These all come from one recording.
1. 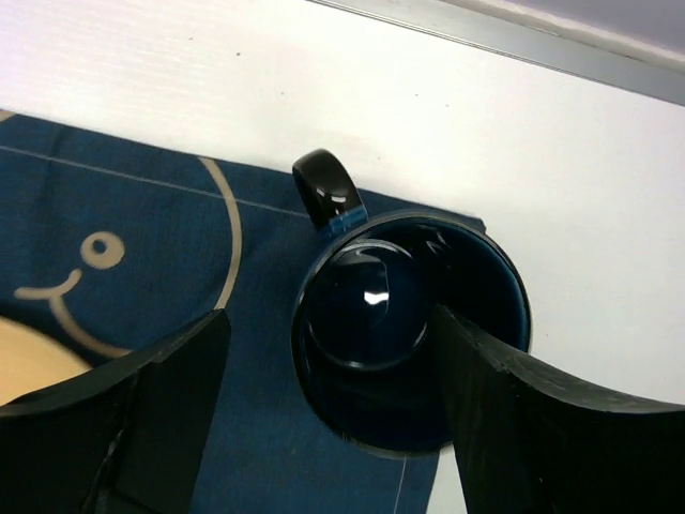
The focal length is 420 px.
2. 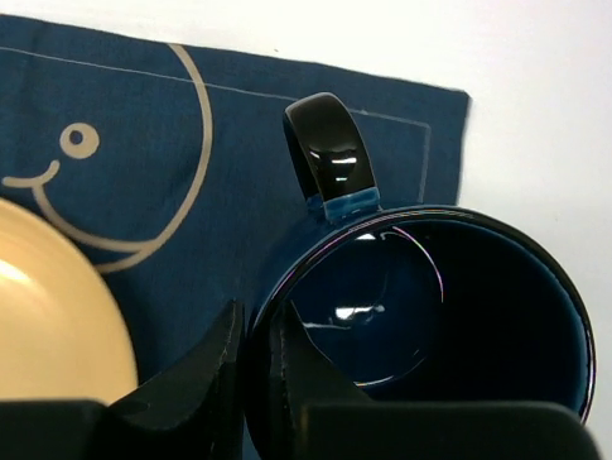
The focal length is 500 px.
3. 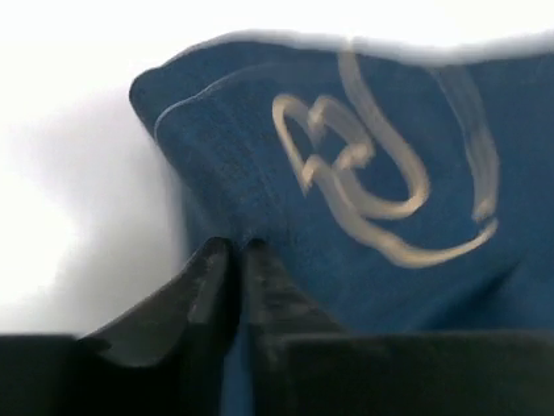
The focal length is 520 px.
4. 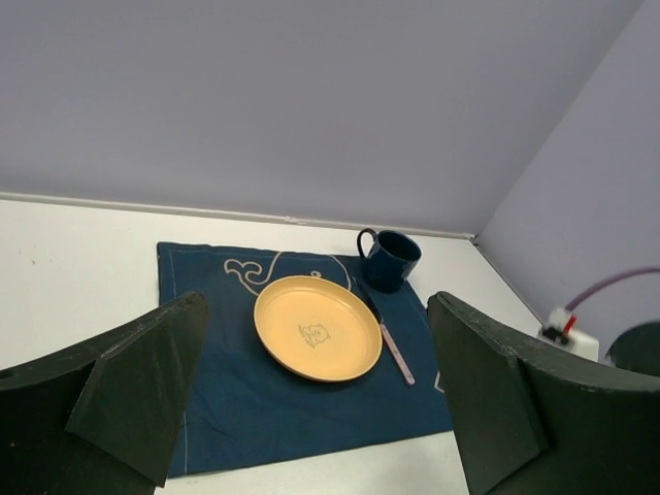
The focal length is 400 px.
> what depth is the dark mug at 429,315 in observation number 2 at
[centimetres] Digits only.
19.0
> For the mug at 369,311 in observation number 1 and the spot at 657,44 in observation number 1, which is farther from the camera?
spot at 657,44 in observation number 1
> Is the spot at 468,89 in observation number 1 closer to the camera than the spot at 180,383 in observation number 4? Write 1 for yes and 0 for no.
0
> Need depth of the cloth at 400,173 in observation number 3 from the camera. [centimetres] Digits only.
28.9
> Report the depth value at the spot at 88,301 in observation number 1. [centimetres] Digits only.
20.9
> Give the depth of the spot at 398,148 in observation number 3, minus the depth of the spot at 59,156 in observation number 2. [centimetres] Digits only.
4.4
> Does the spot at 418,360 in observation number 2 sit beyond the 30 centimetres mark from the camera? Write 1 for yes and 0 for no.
0
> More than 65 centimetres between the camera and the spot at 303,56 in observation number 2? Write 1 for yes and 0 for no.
0
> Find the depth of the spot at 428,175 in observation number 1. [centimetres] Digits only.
24.1
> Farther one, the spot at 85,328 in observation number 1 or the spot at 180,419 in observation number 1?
spot at 85,328 in observation number 1
